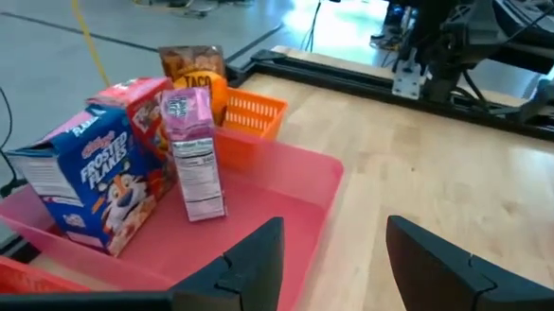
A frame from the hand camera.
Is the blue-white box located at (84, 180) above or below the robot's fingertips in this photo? The blue-white box located at (84, 180) appears above the robot's fingertips in the photo.
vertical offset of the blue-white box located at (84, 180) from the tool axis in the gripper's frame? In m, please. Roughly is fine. The gripper should go 0.03 metres down.
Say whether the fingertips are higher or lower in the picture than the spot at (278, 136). In the picture, the fingertips appear lower than the spot at (278, 136).
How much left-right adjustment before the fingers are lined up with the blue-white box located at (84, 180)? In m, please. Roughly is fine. Roughly 0.18 metres left.
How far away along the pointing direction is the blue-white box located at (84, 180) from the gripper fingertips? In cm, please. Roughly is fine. Approx. 12 centimetres.
